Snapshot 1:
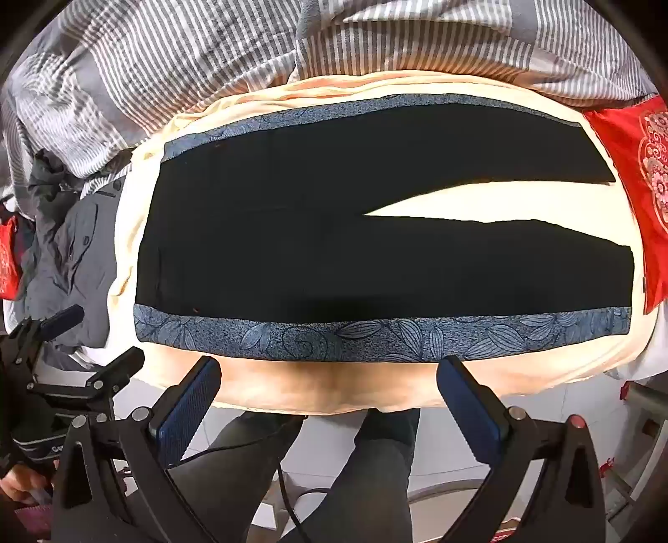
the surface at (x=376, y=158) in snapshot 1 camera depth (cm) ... 29.3
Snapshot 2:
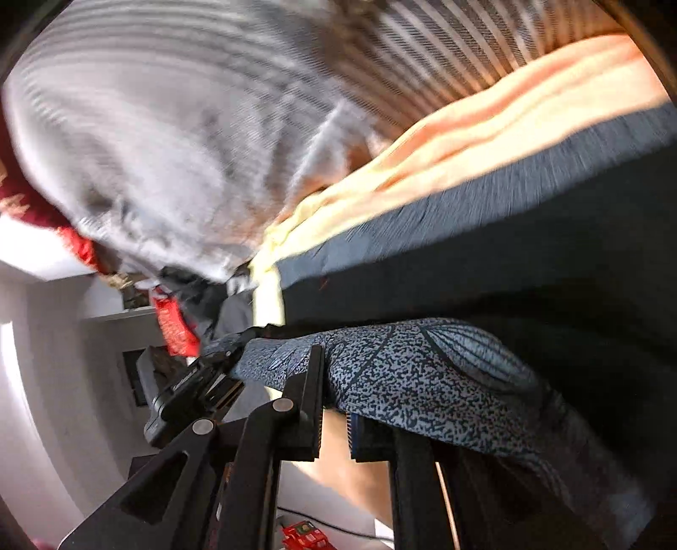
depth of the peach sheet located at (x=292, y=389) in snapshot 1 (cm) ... 31.4
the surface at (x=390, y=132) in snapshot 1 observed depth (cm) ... 29.4
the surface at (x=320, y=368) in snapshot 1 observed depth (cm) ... 30.0
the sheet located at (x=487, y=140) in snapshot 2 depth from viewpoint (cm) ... 14.7
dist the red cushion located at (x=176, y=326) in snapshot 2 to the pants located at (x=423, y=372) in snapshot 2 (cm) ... 153.5
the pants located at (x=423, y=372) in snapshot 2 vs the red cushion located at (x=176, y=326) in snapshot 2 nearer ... pants
